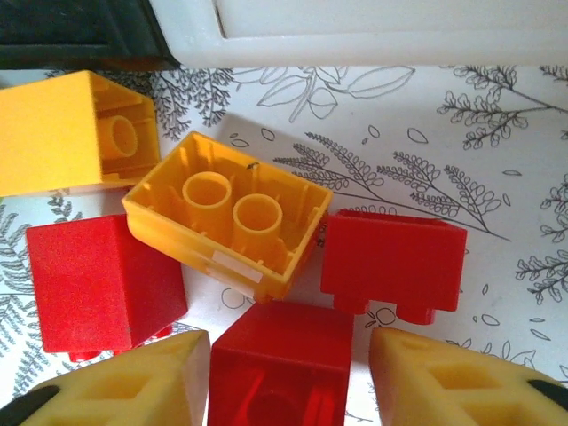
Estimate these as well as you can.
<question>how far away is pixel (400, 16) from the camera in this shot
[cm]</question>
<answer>7.4cm</answer>
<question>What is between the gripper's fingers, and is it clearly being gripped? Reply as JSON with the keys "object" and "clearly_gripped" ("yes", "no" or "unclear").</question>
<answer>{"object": "red toy brick", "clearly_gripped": "unclear"}</answer>
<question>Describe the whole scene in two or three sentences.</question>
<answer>Several red and yellow-orange plastic toy bricks lie close together on a white surface printed with dark line drawings of leaves and branches. Two yellowish gripper fingers reach in from the bottom edge, with a red brick between them. Along the top edge are parts of a dark object and a white object.</answer>
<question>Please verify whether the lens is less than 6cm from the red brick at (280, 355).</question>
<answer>no</answer>
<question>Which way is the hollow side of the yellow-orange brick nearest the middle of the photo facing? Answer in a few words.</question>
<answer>Up, towards the camera</answer>
